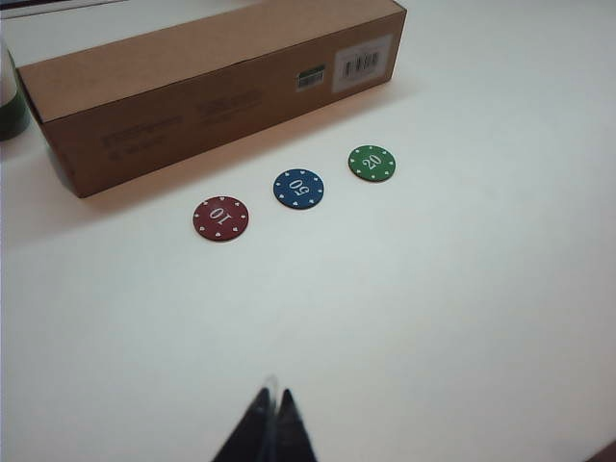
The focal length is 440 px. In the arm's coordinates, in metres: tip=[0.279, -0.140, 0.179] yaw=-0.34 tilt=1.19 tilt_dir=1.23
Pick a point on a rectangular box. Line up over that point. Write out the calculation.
Rectangular box: at (212, 87)
Where the gripper would land: below the image
Error right in the image: about -0.068 m
Error up in the image: about 0.242 m
Image right, in the arm's axes = (cos(yaw), sin(yaw)) = (cos(-0.34), sin(-0.34)) = (0.943, -0.333)
Image up, in the arm's axes = (-sin(yaw), cos(yaw)) = (0.333, 0.943)
Move = error right * image right + error up * image up = -0.068 * (0.943, -0.333) + 0.242 * (0.333, 0.943) = (0.016, 0.251) m
Target = tip + move = (0.279, -0.140) + (0.016, 0.251) = (0.295, 0.111) m
Length of the move = sqrt(0.016^2 + 0.251^2) = 0.252 m
Already lined up (within 0.02 m)? 0.252 >= 0.02, so no
